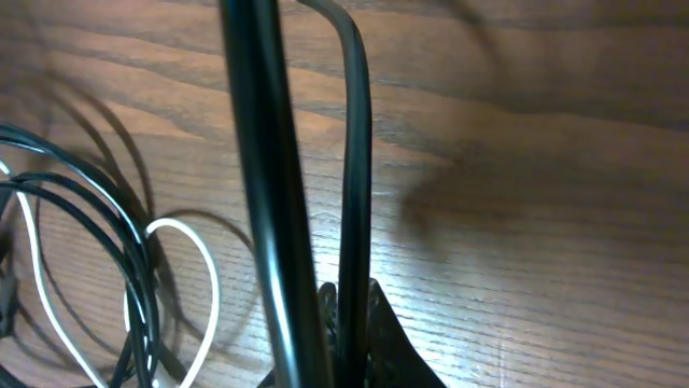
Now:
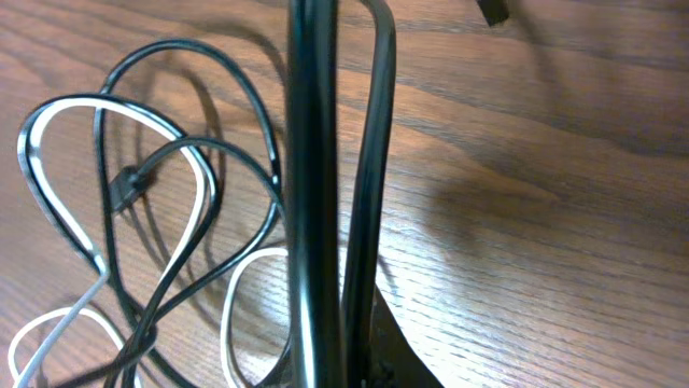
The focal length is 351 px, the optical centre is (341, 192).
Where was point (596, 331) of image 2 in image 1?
[505, 287]
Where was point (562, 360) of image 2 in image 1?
[478, 319]
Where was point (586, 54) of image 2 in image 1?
[463, 21]
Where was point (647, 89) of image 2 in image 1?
[519, 50]
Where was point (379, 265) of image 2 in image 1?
hidden
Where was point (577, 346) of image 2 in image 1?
[490, 304]
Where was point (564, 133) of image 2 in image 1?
[453, 99]
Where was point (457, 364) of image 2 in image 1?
hidden
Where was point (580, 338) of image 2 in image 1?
[492, 296]
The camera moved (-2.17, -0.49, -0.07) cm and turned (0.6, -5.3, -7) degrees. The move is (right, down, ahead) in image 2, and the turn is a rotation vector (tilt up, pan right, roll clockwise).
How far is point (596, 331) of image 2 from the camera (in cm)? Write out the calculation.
Same point in image 1: (505, 287)
Lens distortion: small
Without the rotation = (505, 287) rotated by (-0.6, 5.3, 7) degrees = (533, 318)
Disparity in x = 533 - 596 = -63 px
Pixels from centre = 533 - 341 = 192 px
Depth = (focal length * move right - pixels from centre * move ahead) / disparity = (351 * (-2.17) - 192 * (-0.07)) / (-63) = (-761.67 - (-13.44)) / (-63) = -748.23 / (-63) = 11.9 cm
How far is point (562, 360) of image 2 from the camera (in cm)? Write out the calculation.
Same point in image 1: (478, 319)
Lens distortion: small
Without the rotation = (478, 319) rotated by (-0.6, 5.3, 7) degrees = (500, 347)
Disparity in x = 500 - 562 = -62 px
Pixels from centre = 500 - 341 = 159 px
Depth = (focal length * move right - pixels from centre * move ahead) / disparity = (351 * (-2.17) - 159 * (-0.07)) / (-62) = (-761.67 - (-11.13)) / (-62) = -750.54 / (-62) = 12.1 cm
